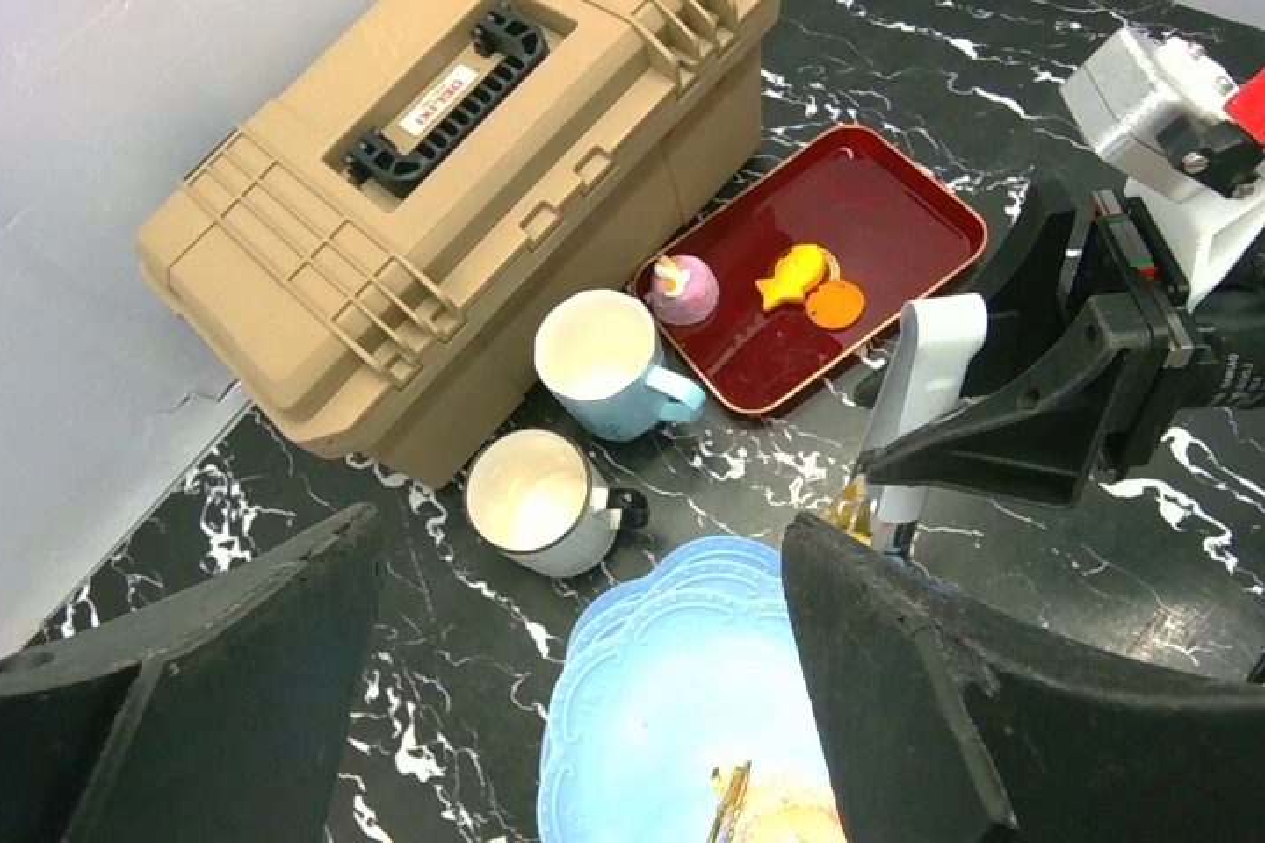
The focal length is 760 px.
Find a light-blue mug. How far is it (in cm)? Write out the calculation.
Location: (598, 350)
Endpoints: (564, 301), (651, 427)
Apparent span = √((651 − 564)² + (427 − 301)²) = 153 px
True span ≈ 10.8 cm
Distance from the camera = focal length × true span / apparent span = 760 × 10.8 / 153 = 53.6 cm
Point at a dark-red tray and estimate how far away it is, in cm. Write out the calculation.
Location: (851, 201)
Endpoints: (683, 356), (929, 175)
Apparent span = √((929 − 683)² + (356 − 175)²) = 305 px
True span ≈ 24.0 cm
Distance from the camera = focal length × true span / apparent span = 760 × 24.0 / 305 = 59.8 cm
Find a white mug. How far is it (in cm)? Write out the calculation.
Location: (547, 513)
Endpoints: (480, 455), (607, 549)
Apparent span = √((607 − 480)² + (549 − 455)²) = 158 px
True span ≈ 11.1 cm
Distance from the camera = focal length × true span / apparent span = 760 × 11.1 / 158 = 53.4 cm
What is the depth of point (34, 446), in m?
0.611
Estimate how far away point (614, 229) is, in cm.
56.3
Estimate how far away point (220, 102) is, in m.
0.570
